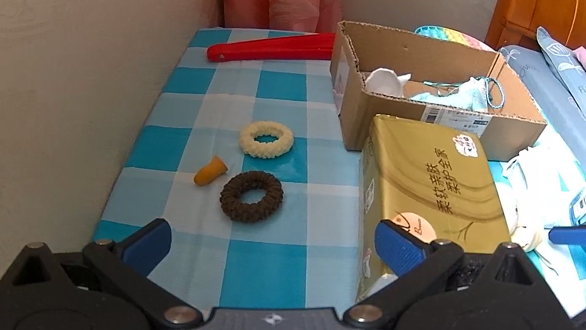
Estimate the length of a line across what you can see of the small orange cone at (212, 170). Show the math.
Actual span ≈ 2.8 cm
Endpoints: (197, 185), (223, 161)
Span in the image = √((223 − 197)² + (185 − 161)²) = 35 px
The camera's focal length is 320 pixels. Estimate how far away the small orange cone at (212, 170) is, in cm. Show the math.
Distance = focal length × actual span ÷ span in the image = 320 × 2.8 ÷ 35 = 25.6 cm
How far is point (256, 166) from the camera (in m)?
0.27
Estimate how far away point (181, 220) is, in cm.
22.8
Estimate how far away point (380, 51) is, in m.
0.34
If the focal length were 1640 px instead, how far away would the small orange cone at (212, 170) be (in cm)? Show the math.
Distance = focal length × actual span ÷ span in the image = 1640 × 2.8 ÷ 35 = 131.2 cm
